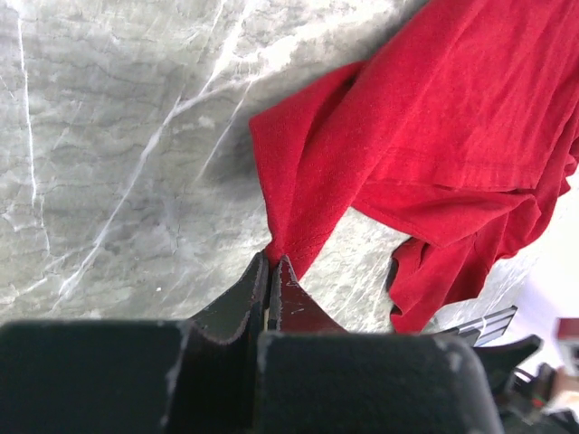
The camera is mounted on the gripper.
From this vantage point, how far off is the spot at pixel <109, 75>?
A: 145mm
B: 92mm
Answer:
A
The spot at pixel <524, 95> or the spot at pixel <551, 245>, which one's closer?
A: the spot at pixel <551, 245>
B: the spot at pixel <524, 95>
Answer:
B
How much distance separates the camera from the spot at pixel <143, 67>?
A: 90mm
B: 151mm
C: 54mm
Answer:
B
